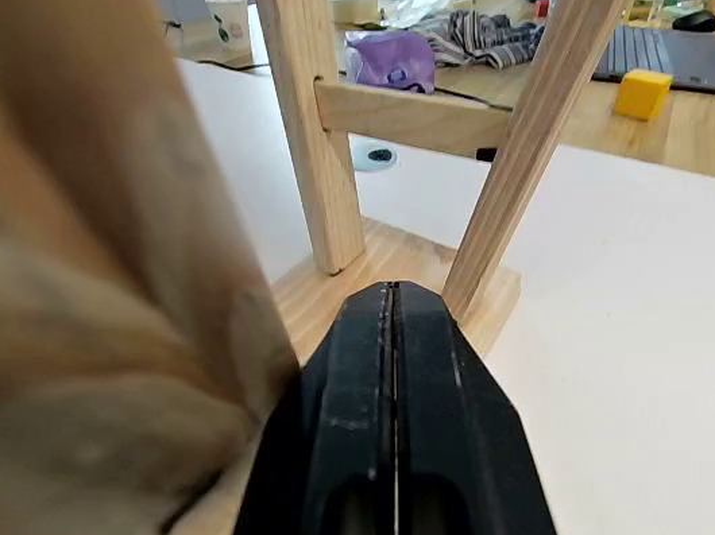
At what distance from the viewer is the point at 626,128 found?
47.6cm

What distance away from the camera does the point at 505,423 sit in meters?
0.059

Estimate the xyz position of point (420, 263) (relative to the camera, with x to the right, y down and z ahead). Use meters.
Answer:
(0.045, -0.003, 0.287)

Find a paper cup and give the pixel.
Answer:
[228,22]

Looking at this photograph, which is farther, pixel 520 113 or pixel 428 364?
pixel 520 113

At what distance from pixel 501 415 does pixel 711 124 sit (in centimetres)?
61.1

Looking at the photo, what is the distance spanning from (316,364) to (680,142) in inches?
21.90

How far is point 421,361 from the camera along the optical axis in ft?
0.213

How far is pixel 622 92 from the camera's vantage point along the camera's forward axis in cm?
50.0

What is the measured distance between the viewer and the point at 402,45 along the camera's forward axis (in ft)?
1.901

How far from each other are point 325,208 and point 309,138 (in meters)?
0.044

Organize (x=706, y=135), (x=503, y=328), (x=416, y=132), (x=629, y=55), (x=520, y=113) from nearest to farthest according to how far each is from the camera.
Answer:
(x=520, y=113)
(x=416, y=132)
(x=503, y=328)
(x=706, y=135)
(x=629, y=55)

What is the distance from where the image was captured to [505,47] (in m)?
0.674

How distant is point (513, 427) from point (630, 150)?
1.631ft

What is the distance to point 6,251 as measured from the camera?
0.243 ft

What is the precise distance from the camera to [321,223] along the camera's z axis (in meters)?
0.251

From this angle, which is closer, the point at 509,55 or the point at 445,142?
the point at 445,142

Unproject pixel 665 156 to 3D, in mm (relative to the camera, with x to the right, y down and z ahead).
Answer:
(334, -120, 424)
